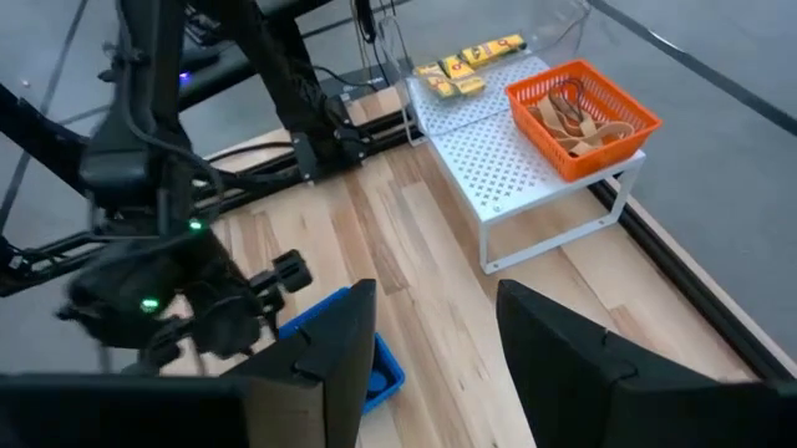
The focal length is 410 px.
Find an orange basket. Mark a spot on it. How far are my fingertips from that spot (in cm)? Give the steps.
Where the fingertips would meet: at (439, 296), depth: about 10.9 cm
Orange basket: at (604, 101), depth: about 50.6 cm
Ahead = object depth - fingertip depth = 50.6 - 10.9 = 39.7 cm
Right of the fingertips: about 24.7 cm
Down from the fingertips: about -17.7 cm
Total distance = sqrt(ahead^2 + right^2 + down^2) = sqrt(39.7^2 + 24.7^2 + (-17.7)^2) = 50.0 cm
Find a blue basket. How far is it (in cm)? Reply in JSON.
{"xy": [386, 381], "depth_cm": 51.9}
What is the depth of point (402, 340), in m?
0.553
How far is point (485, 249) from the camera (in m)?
0.540
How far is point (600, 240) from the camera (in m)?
0.587
